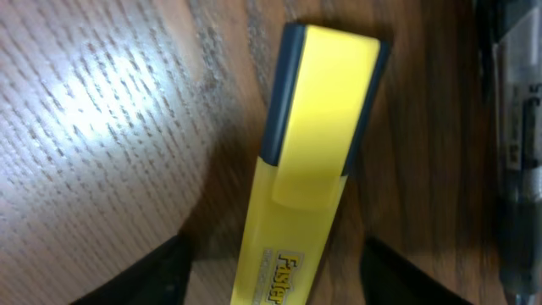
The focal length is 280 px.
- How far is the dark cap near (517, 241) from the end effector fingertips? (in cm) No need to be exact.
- ~8cm
